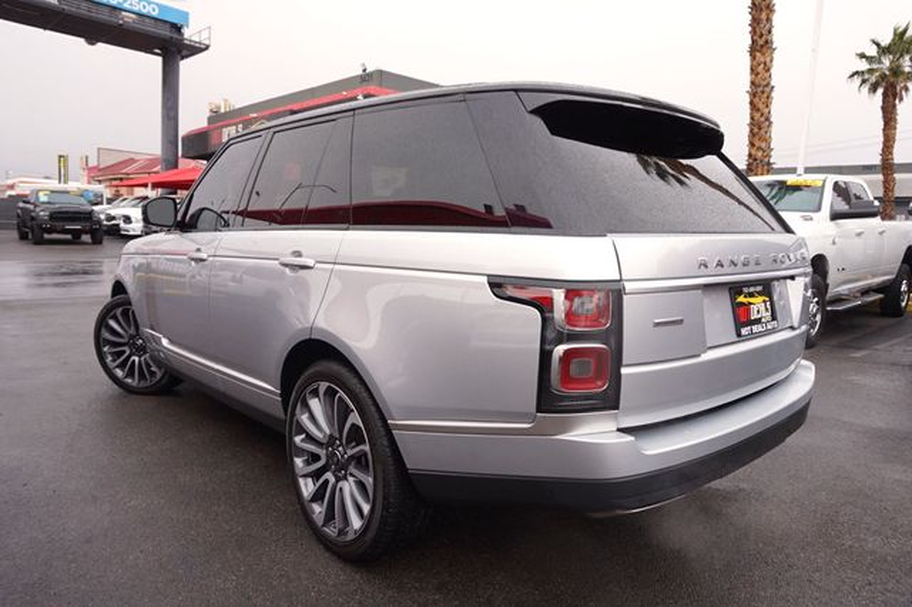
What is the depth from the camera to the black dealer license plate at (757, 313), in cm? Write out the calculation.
Opposite edges: (748, 285), (757, 334)
Real size across the line of sight ≈ 16.6 cm
Apparent size = √((757 − 748)² + (334 − 285)²) = 50 px
Focal length ≈ 610 px
Distance = focal length × real size ÷ apparent size = 610 × 16.6 ÷ 50 = 202.5 cm
